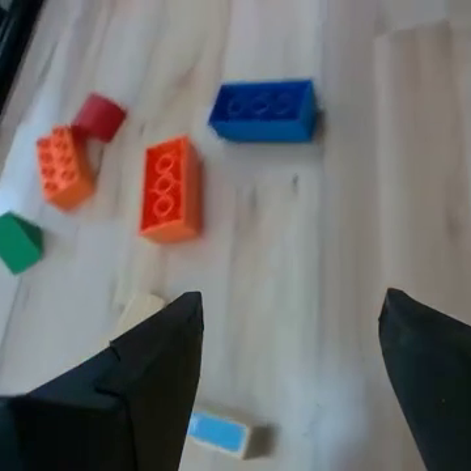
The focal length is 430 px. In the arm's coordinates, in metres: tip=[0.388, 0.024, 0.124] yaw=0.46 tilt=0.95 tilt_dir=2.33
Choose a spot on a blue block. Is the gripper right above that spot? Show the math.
Blue block: pixel (262, 110)
Where the gripper would land: (365, 394)
Gap right in the picture ≈ -0.032 m
Gap up in the picture ≈ 0.162 m
Picture right, in the arm's axes = (cos(yaw), sin(yaw)) = (cos(0.46), sin(0.46)) = (0.896, 0.444)
Picture up, in the arm's axes = (-sin(yaw), cos(yaw)) = (-0.444, 0.896)
Move = gap right · picture right + gap up · picture up = -0.032 · (0.896, 0.444) + 0.162 · (-0.444, 0.896) = (-0.101, 0.131) m
Target = tip + move = (0.388, 0.024) + (-0.101, 0.131) = (0.287, 0.155) m
Distance to move = √((-0.101)² + 0.131²) = 0.165 m
Lined up (within 0.02 m)? 0.165 ≥ 0.02, so no
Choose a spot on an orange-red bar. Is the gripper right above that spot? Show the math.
Orange-red bar: pixel (170, 190)
Where the gripper would land: (365, 394)
Gap right in the picture ≈ -0.096 m
Gap up in the picture ≈ 0.122 m
Picture right, in the arm's axes = (cos(yaw), sin(yaw)) = (cos(0.46), sin(0.46)) = (0.896, 0.444)
Picture up, in the arm's axes = (-sin(yaw), cos(yaw)) = (-0.444, 0.896)
Move = gap right · picture right + gap up · picture up = -0.096 · (0.896, 0.444) + 0.122 · (-0.444, 0.896) = (-0.140, 0.067) m
Target = tip + move = (0.388, 0.024) + (-0.140, 0.067) = (0.248, 0.091) m
Distance to move = √((-0.140)² + 0.067²) = 0.155 m
Lined up (within 0.02 m)? 0.155 ≥ 0.02, so no
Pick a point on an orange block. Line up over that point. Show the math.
Orange block: pixel (64, 168)
Where the gripper would land: (365, 394)
Gap right in the picture ≈ -0.192 m
Gap up in the picture ≈ 0.170 m
Picture right, in the arm's axes = (cos(yaw), sin(yaw)) = (cos(0.46), sin(0.46)) = (0.896, 0.444)
Picture up, in the arm's axes = (-sin(yaw), cos(yaw)) = (-0.444, 0.896)
Move = gap right · picture right + gap up · picture up = -0.192 · (0.896, 0.444) + 0.170 · (-0.444, 0.896) = (-0.248, 0.067) m
Target = tip + move = (0.388, 0.024) + (-0.248, 0.067) = (0.140, 0.091) m
Distance to move = √((-0.248)² + 0.067²) = 0.257 m
Lined up before moving (within 0.02 m)? 0.257 ≥ 0.02, so no
